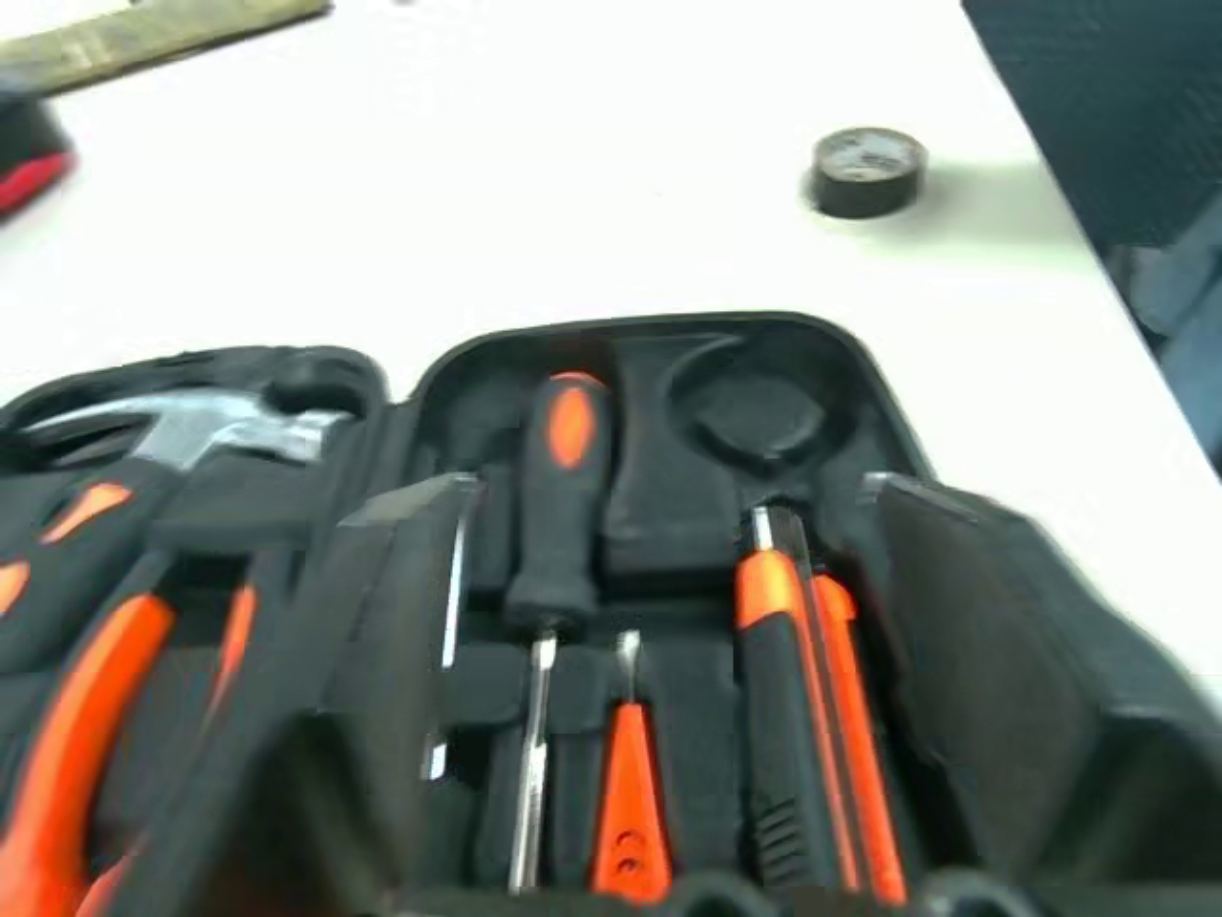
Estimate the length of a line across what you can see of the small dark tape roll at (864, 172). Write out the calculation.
Physical size ≈ 4.6 cm
Edges: (812, 172), (923, 172)
Size in the image = 923 - 812 = 111 px
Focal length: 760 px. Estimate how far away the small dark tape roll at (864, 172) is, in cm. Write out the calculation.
Depth = focal length × physical size / size in the image = 760 × 4.6 / 111 = 31.5 cm
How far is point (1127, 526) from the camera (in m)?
0.203
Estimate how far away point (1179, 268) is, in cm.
80.0
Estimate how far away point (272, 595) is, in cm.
18.0
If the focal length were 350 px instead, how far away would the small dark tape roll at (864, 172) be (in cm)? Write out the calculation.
Depth = focal length × physical size / size in the image = 350 × 4.6 / 111 = 14.5 cm
